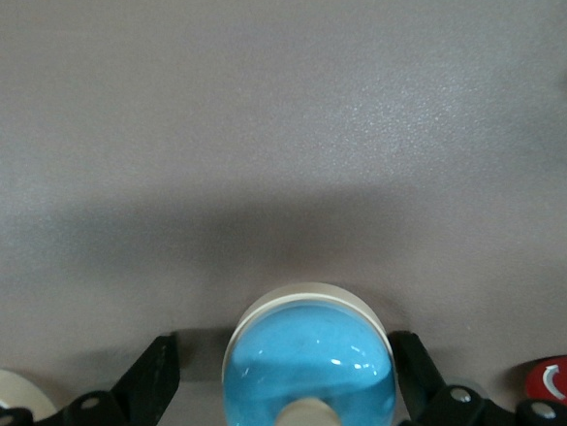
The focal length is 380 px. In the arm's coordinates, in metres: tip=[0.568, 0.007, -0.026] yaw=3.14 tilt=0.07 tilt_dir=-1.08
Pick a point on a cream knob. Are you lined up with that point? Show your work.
Cream knob: at (308, 420)
Spot straight below the gripper: (287, 341)
Error right in the picture ≈ 0.011 m
Error up in the picture ≈ 0.001 m
Picture right, in the arm's axes = (cos(yaw), sin(yaw)) = (cos(3.14), sin(3.14)) = (-1.000, 0.002)
Picture up, in the arm's axes = (-sin(yaw), cos(yaw)) = (-0.002, -1.000)
Move = error right · picture right + error up · picture up = 0.011 · (-1.000, 0.002) + 0.001 · (-0.002, -1.000) = (-0.011, -0.001) m
Goal = tip + move = (0.568, 0.007) + (-0.011, -0.001) = (0.557, 0.006) m
Length of the move = √((-0.011)² + (-0.001)²) = 0.011 m
Lined up (within 0.02 m)? 0.011 < 0.02, so yes
